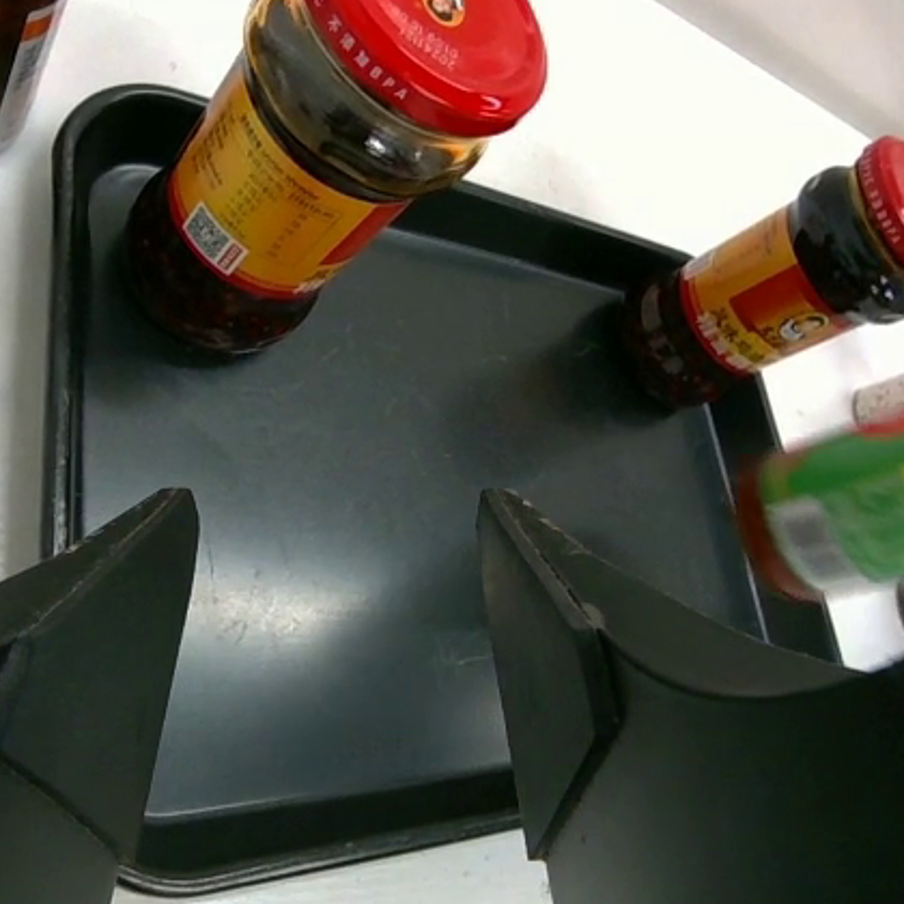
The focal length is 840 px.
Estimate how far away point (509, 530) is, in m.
0.119
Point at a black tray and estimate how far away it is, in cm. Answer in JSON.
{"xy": [336, 735], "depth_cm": 25.6}
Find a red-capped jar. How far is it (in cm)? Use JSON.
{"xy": [392, 46], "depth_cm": 16.9}
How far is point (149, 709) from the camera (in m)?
0.121
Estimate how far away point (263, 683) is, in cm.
25.0
